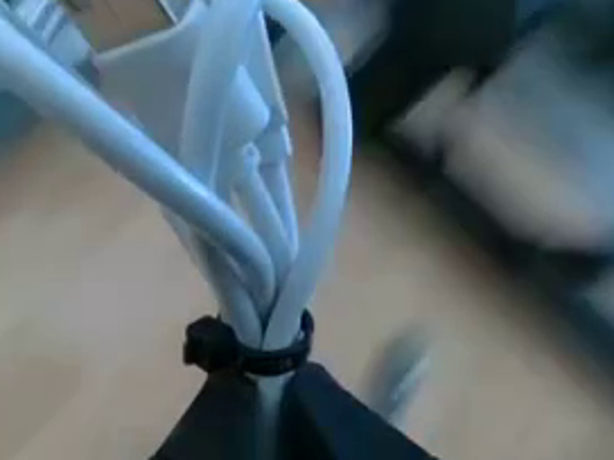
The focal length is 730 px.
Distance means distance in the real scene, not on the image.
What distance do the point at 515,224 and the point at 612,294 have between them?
13.2 centimetres

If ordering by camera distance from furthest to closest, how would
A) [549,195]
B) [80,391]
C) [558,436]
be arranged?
[549,195], [558,436], [80,391]

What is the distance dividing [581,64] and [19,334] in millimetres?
694

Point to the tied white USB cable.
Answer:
(215, 120)

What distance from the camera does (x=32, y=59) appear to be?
75 mm

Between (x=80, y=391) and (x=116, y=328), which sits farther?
(x=116, y=328)

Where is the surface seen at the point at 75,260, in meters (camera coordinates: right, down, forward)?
(-0.136, 0.018, 0.415)

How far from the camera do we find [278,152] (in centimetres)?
10.1

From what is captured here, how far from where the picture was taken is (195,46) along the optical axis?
8.9cm

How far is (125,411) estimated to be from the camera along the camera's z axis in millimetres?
385

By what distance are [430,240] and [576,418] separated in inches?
6.77

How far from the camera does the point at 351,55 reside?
1.819 ft

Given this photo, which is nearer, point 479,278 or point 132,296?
point 132,296

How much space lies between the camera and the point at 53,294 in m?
0.396

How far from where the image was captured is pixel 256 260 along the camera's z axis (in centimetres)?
9.5

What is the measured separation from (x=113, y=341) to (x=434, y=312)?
25.2cm

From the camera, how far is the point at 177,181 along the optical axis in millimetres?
84

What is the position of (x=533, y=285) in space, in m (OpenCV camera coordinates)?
(0.179, 0.045, 0.618)
